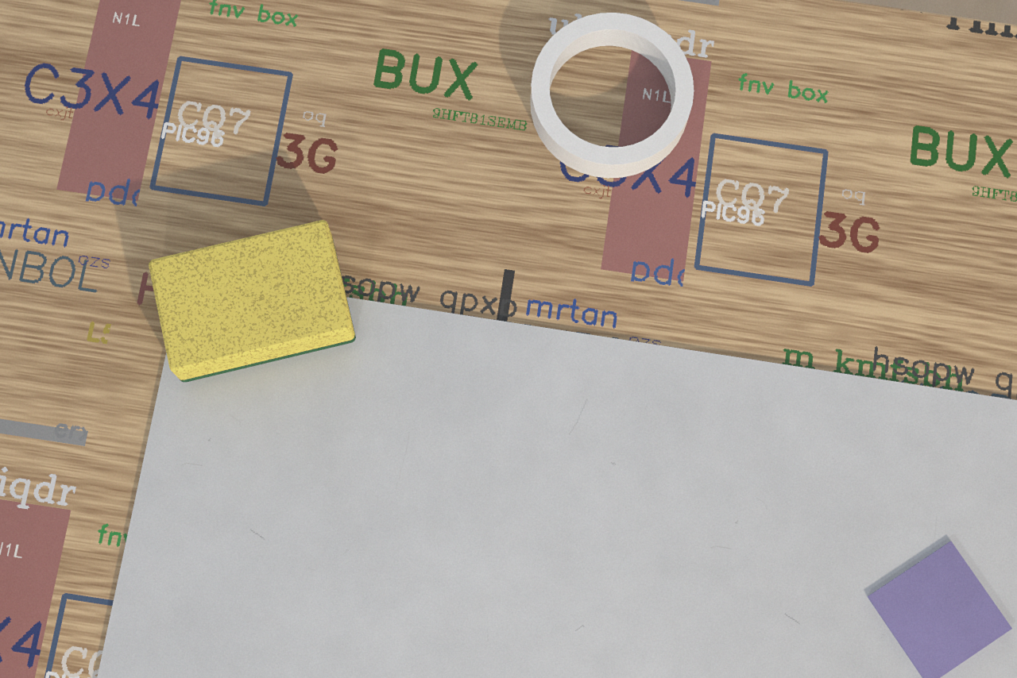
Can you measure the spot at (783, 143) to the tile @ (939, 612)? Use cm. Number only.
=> 29.4
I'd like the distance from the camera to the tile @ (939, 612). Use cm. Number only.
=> 87.6
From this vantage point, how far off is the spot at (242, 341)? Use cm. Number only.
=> 87.9
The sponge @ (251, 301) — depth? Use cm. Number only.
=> 88.4
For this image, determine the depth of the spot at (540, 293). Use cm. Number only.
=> 92.3
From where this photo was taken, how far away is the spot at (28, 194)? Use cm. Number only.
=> 93.3
